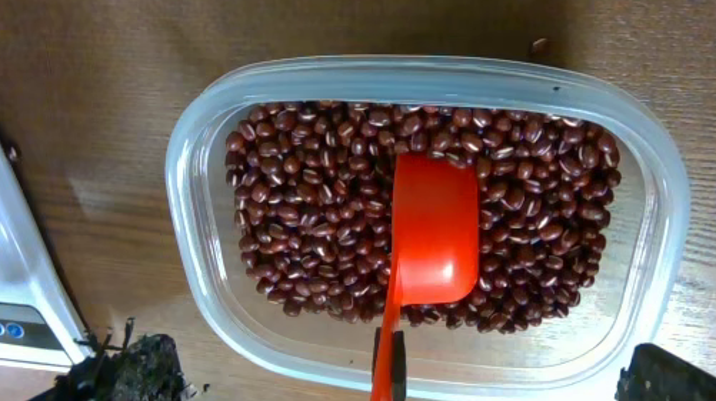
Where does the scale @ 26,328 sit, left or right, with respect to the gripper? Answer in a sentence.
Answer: I'm going with left.
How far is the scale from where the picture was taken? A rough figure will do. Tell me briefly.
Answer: Estimated at 28 centimetres.
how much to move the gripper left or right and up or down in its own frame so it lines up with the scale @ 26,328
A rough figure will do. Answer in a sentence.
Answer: The sideways and vertical offset from the gripper's axis to the scale @ 26,328 is 23 centimetres to the left and 12 centimetres down.
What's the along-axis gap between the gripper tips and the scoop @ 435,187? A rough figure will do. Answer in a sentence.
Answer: I'd say 7 centimetres.
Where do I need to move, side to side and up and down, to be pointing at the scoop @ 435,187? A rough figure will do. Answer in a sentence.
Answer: Go 1 centimetre to the right and 1 centimetre up.
